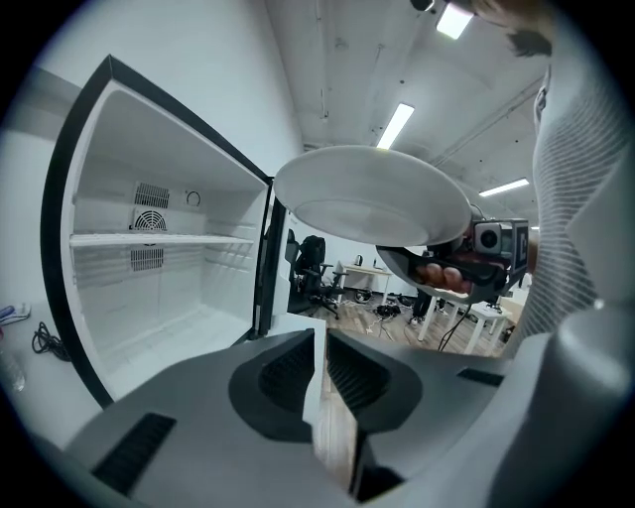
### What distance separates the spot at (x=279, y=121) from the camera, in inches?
about 60 in

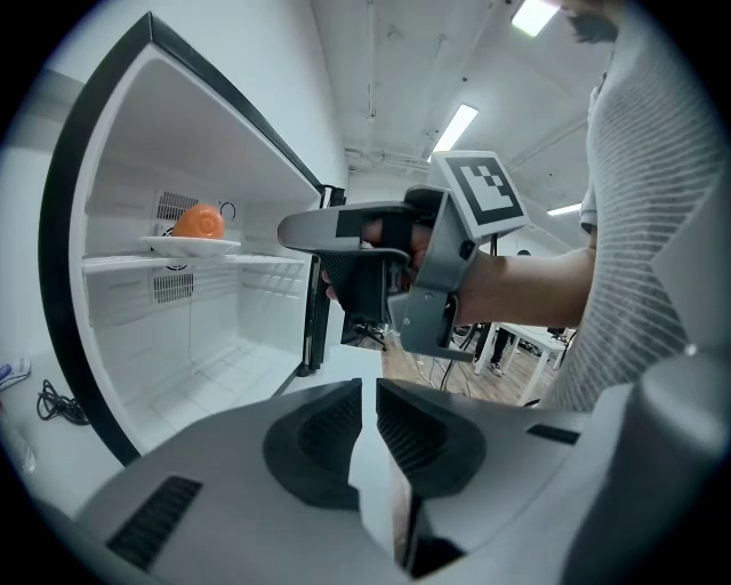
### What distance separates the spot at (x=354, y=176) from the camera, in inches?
about 130 in

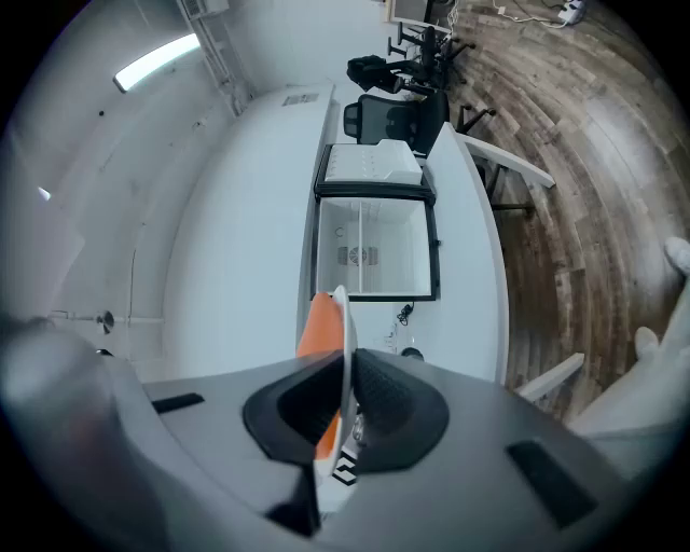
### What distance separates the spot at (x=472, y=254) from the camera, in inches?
about 15 in

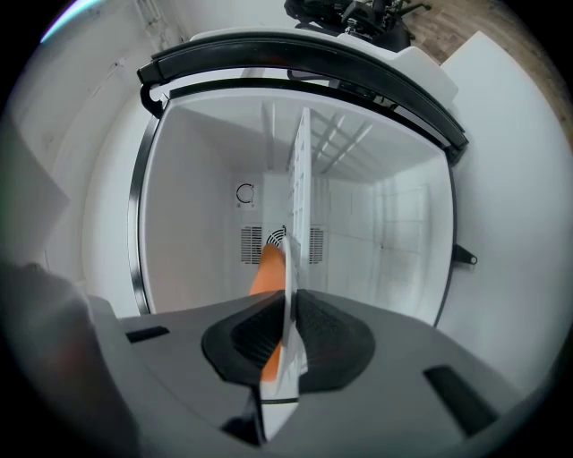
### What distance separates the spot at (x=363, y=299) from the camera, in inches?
about 13 in

